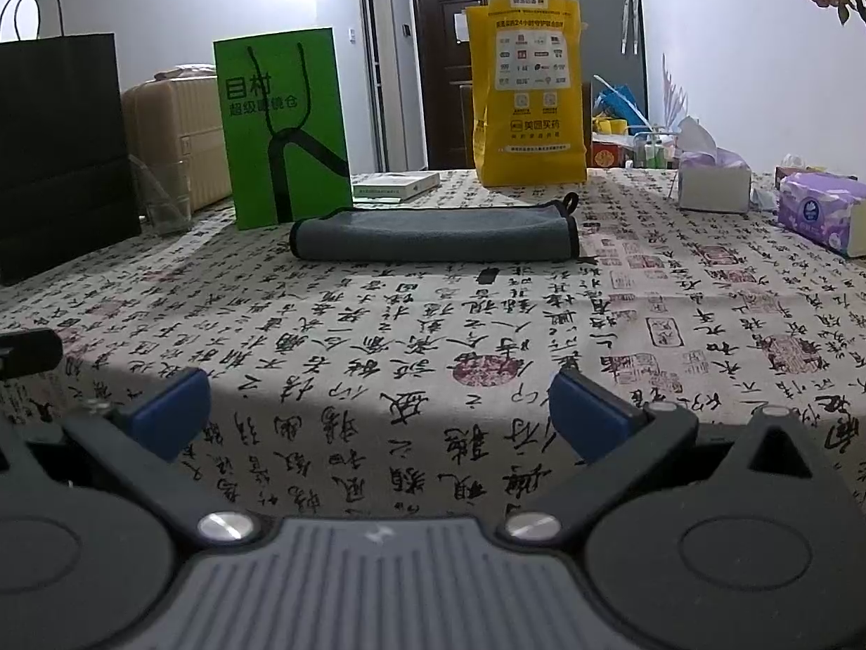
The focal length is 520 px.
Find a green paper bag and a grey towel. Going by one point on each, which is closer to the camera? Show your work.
Green paper bag: pixel (280, 99), depth ≈ 69.4 cm
Grey towel: pixel (495, 233), depth ≈ 49.1 cm
Depths: 49.1 < 69.4
Closer: grey towel
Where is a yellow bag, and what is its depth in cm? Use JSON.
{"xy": [522, 39], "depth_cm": 73.4}
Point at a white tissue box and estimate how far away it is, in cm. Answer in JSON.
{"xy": [706, 188], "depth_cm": 58.2}
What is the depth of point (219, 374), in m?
0.33
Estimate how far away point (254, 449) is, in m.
0.31
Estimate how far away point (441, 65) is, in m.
4.90
